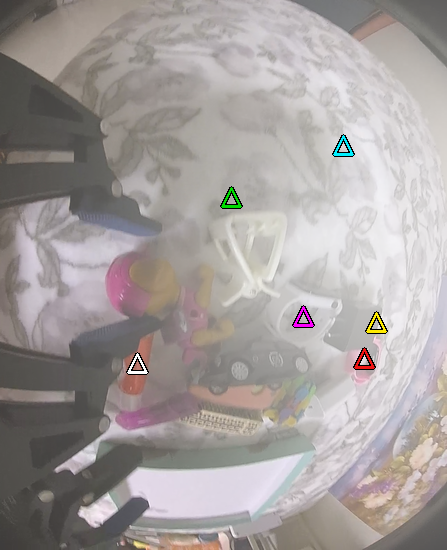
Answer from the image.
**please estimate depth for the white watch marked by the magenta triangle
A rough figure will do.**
The distance between the lens and the white watch marked by the magenta triangle is 17 centimetres.

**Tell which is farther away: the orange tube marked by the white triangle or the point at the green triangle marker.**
Between the orange tube marked by the white triangle and the point at the green triangle marker, the one lying at greater depth is the point at the green triangle marker.

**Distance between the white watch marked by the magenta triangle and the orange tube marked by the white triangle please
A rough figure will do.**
The distance from the white watch marked by the magenta triangle to the orange tube marked by the white triangle is 14 centimetres.

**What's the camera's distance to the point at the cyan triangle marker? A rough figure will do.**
From where the picture was taken, the point at the cyan triangle marker is about 16 centimetres away.

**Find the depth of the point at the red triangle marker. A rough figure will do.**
From the lens, the point at the red triangle marker is about 21 centimetres away.

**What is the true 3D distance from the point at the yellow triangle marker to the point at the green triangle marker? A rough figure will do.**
The Euclidean distance from the point at the yellow triangle marker to the point at the green triangle marker measures 18 centimetres.

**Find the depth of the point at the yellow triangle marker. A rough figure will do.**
The camera depth at the point at the yellow triangle marker is 16 centimetres.

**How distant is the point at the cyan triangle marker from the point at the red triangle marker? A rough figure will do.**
Measured point to point, the point at the red triangle marker and the point at the cyan triangle marker are 27 centimetres apart.

